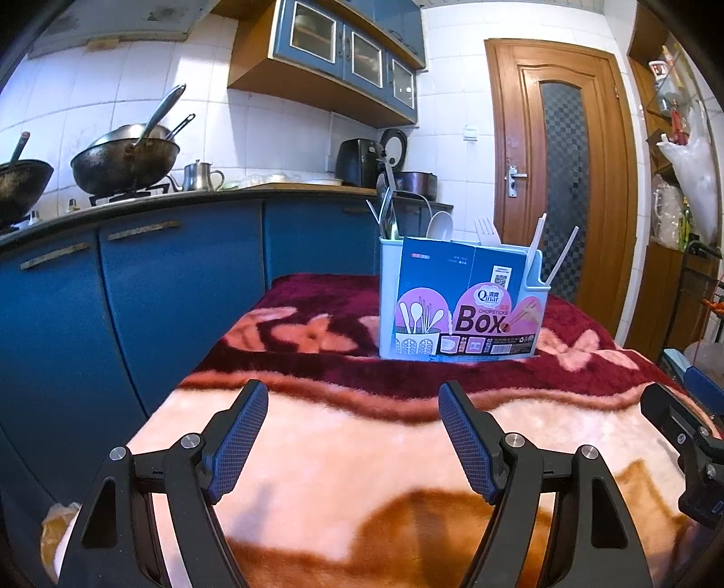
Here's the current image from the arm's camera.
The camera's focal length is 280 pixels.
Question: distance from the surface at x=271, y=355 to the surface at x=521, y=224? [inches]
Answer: 58.7 inches.

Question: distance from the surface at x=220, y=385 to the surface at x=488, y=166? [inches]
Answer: 64.5 inches.

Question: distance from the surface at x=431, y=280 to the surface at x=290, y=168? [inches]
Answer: 47.7 inches.

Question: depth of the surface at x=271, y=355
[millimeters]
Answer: 277 millimeters.

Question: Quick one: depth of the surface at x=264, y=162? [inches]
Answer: 42.3 inches.

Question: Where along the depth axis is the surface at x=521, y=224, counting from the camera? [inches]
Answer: 50.1 inches.

